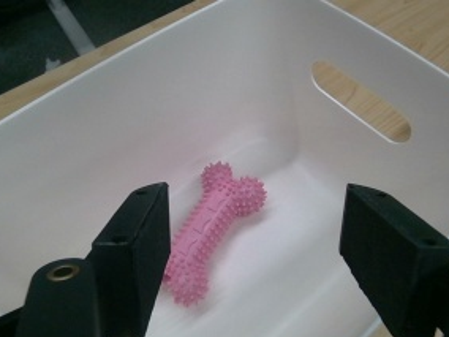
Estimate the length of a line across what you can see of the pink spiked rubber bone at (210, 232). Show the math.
Real size ≈ 10.7 cm
Edges: (176, 302), (238, 178)
Size in the image = √((238 − 176)² + (302 − 178)²) = 139 px
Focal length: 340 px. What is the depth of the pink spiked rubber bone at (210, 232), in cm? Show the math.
Distance from the camera = focal length × real size ÷ size in the image = 340 × 10.7 ÷ 139 = 26.2 cm
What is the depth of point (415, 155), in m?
0.216
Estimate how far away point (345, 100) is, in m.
0.361
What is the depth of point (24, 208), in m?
0.217
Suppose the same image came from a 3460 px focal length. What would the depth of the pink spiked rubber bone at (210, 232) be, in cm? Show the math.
Distance from the camera = focal length × real size ÷ size in the image = 3460 × 10.7 ÷ 139 = 266.3 cm
